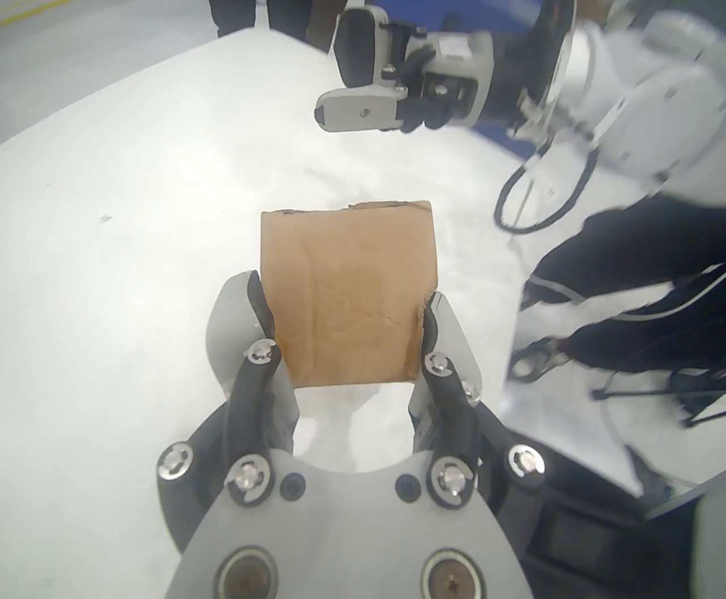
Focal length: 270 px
1. Depth estimate for the carton, please. Answer in centimeters. Answer in JSON.
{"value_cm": 12.2}
